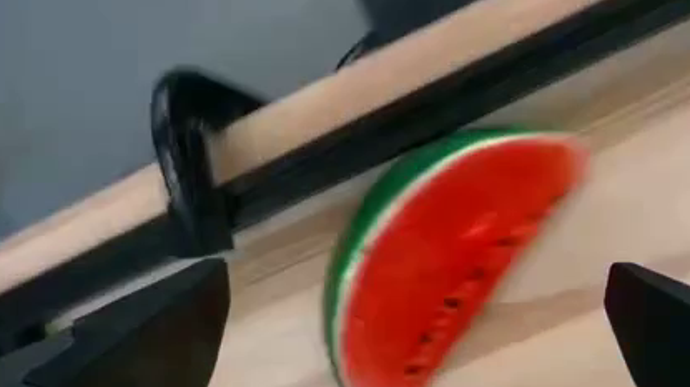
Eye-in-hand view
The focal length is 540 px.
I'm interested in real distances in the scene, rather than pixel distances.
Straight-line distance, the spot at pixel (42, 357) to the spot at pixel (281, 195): 16.6 centimetres.
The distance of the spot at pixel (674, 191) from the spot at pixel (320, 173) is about 15.1 centimetres.
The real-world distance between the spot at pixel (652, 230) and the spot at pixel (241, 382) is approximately 19.9 centimetres.
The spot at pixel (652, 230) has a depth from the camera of 22.1 centimetres.
